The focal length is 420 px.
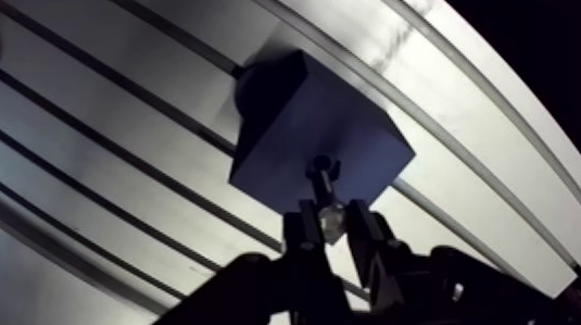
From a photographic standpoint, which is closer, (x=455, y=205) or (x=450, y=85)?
(x=450, y=85)

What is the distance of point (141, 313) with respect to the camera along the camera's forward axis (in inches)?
13.88

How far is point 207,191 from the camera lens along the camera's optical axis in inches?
12.16

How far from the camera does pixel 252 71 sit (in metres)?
0.261

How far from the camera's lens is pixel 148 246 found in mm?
331

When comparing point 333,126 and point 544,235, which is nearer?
point 333,126

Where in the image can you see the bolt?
(321, 192)

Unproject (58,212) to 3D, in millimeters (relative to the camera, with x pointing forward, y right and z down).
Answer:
(316, -198, 42)

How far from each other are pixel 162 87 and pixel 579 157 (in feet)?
1.136

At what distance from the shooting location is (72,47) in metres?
0.262

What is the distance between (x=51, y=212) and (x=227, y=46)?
21.0 centimetres

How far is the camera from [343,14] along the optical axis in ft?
0.837

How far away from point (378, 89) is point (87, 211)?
0.816ft

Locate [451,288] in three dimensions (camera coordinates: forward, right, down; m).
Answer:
(0.121, 0.052, 0.039)

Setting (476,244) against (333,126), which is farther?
(476,244)

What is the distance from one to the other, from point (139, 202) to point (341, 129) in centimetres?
18.1

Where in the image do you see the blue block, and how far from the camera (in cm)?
(278,130), 21.5 cm

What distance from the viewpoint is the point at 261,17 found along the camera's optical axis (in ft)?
0.838

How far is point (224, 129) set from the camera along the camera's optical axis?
0.287m
